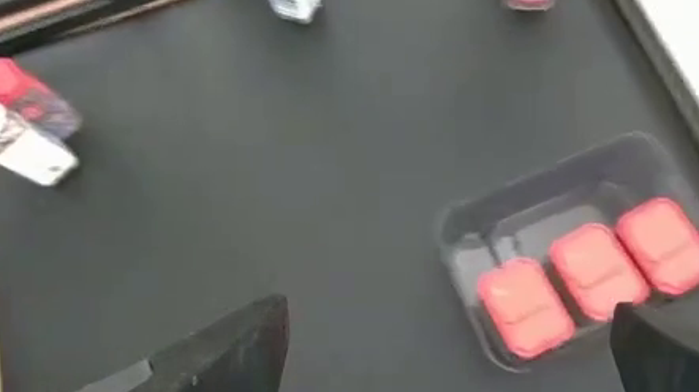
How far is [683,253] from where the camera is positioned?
347 mm

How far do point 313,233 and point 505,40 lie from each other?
285mm

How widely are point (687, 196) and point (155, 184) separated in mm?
525

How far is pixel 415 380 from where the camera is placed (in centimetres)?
43.8

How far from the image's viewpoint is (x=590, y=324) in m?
0.388

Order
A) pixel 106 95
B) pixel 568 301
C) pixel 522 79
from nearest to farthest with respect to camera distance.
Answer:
pixel 568 301, pixel 522 79, pixel 106 95

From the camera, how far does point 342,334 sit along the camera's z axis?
1.526 feet

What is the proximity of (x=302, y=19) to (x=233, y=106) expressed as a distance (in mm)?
122

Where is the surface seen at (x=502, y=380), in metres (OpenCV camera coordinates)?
(0.132, 0.159, 0.423)

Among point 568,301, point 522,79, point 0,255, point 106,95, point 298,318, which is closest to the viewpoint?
point 568,301

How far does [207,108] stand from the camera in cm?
58.2

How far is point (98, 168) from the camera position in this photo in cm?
58.2

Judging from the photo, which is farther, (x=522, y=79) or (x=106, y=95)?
(x=106, y=95)

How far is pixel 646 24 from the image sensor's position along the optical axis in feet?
1.625

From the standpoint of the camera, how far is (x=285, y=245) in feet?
1.664

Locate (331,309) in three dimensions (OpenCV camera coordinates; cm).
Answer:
(-1.6, 10.5, 47.6)

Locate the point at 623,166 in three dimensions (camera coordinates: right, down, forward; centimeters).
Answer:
(26.0, -2.8, 46.3)

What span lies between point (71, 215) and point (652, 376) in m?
0.590

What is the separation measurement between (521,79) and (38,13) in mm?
567

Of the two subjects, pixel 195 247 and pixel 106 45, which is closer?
pixel 195 247

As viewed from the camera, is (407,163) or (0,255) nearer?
(407,163)

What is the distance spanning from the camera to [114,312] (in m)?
0.518

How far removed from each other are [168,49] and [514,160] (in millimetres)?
409
